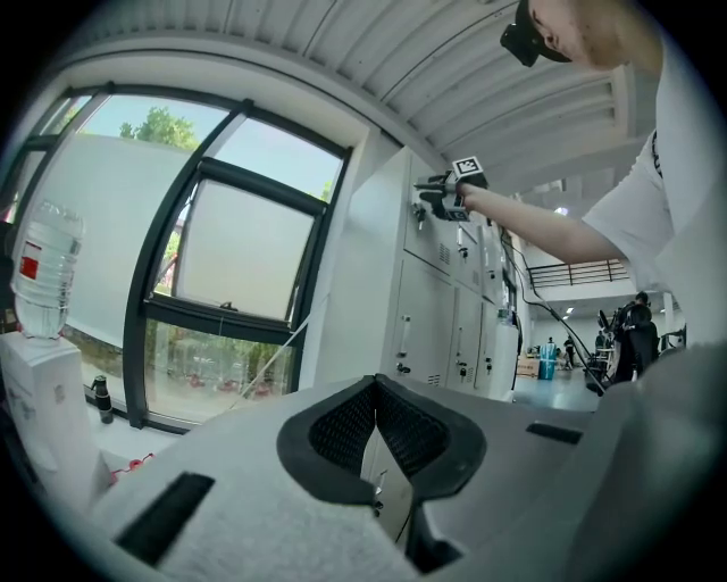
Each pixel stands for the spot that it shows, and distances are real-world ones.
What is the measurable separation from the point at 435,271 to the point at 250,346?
1.053 metres

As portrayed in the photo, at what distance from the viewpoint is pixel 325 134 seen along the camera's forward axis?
1106 mm

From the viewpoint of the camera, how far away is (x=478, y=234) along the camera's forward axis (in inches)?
32.32

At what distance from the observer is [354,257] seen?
64.0 cm

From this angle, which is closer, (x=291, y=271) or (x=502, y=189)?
(x=291, y=271)

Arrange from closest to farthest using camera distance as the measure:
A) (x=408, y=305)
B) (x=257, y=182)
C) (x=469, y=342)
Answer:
1. (x=408, y=305)
2. (x=469, y=342)
3. (x=257, y=182)

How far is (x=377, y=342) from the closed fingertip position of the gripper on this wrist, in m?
0.314

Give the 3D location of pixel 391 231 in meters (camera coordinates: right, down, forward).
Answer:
(0.068, -0.172, 0.482)

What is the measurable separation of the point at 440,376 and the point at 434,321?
7.79 inches

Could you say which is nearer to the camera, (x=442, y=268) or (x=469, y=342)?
(x=442, y=268)

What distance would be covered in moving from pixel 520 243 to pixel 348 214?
21.792ft

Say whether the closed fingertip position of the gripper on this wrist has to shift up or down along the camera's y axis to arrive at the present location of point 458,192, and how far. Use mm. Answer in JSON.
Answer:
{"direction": "up", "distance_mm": 304}

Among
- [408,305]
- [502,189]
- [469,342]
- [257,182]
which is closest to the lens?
[408,305]

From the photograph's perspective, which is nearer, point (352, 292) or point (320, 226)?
point (352, 292)

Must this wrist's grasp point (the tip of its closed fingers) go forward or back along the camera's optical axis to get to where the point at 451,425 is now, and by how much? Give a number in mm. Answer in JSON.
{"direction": "back", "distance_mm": 56}

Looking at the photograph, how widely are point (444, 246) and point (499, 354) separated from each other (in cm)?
83.0

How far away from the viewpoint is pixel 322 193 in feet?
3.784

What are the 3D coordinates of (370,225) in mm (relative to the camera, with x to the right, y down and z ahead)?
(10, -232, 593)

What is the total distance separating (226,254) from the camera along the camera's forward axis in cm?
85.8

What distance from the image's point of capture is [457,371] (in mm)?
581

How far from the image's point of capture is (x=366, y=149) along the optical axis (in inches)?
39.35

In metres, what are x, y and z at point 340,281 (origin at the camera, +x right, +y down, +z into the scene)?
(-0.114, -0.037, 0.699)

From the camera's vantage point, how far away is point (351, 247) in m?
0.686

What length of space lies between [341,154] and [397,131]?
1.646ft

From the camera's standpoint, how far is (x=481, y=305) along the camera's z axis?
2.479 ft

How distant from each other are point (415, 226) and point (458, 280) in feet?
0.962

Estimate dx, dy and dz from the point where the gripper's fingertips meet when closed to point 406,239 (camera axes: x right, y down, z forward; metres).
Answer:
(0.100, -0.198, 0.359)
